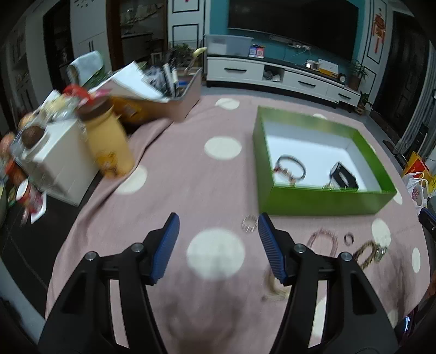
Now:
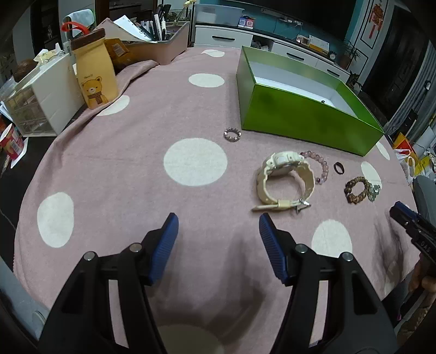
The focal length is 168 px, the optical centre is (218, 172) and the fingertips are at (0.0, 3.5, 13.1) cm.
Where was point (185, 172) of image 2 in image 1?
[207, 266]
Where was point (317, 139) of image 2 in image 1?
[331, 214]
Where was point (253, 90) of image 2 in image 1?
[272, 188]
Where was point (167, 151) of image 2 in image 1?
[189, 245]
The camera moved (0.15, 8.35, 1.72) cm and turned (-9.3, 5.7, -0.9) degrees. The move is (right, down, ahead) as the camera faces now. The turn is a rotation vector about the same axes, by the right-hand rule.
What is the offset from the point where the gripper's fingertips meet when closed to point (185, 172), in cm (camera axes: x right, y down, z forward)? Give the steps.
In image 1: (207, 266)
Lens distortion: too large to triangulate
Depth ≈ 17.8 cm
Right of the camera = (x - centre x) * depth / focal length = (185 - 218) * 17.8 / 168 = -3.5 cm
Down from the camera = (y - centre y) * depth / focal length = (172 - 172) * 17.8 / 168 = 0.0 cm
Offset = (right, down, depth) - fingertips = (-3.5, 0.0, 17.8) - (0.0, 3.5, 13.1) = (-3.5, -3.5, 4.7) cm
Between the fingers? no
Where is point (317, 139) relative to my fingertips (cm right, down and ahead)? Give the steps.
In image 1: (331, 214)
Lens distortion: too large to triangulate
Depth ≈ 22.8 cm
Right of the camera ≈ 15.8 cm
Down from the camera ≈ -5.2 cm
Offset = (right, down, depth) - fingertips = (15.8, -5.2, 22.8) - (0.0, 3.5, 13.1) = (15.8, -8.7, 9.7) cm
Between the fingers? no
